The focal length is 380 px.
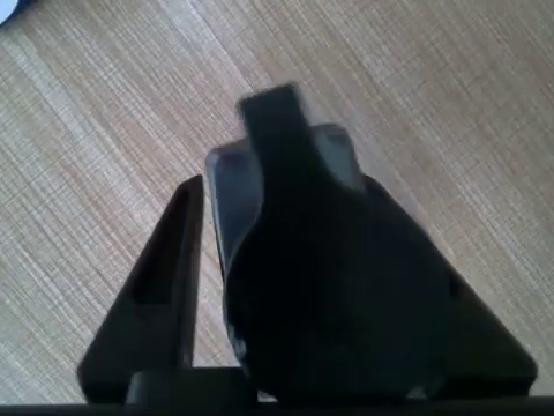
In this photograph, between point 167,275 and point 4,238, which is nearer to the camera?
point 167,275

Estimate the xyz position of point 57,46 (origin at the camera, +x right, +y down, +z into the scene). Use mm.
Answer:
(-101, -74, 163)

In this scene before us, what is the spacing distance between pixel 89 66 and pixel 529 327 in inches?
9.80

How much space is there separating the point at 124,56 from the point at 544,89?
0.668 feet

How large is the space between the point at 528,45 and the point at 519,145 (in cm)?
4.8

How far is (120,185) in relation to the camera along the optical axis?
17.0 centimetres

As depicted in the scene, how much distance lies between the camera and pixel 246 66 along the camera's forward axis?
0.575ft

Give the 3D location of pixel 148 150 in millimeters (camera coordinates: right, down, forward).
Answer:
(-60, -27, 171)

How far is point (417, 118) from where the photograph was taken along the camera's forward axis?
0.615ft

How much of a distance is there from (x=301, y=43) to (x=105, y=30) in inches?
3.59

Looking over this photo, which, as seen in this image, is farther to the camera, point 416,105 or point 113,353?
point 416,105

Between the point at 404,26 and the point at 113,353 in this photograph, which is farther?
the point at 404,26

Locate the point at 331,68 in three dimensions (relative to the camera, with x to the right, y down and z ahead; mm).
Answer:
(25, -66, 181)

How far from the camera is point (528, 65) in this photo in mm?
194

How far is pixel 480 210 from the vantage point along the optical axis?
194mm

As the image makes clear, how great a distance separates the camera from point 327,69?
0.18 meters

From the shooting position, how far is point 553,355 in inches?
7.94

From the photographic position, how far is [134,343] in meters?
0.08

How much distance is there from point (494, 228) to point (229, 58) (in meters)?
0.15

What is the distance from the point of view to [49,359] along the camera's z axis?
16.8cm

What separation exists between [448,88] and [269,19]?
9.2 centimetres
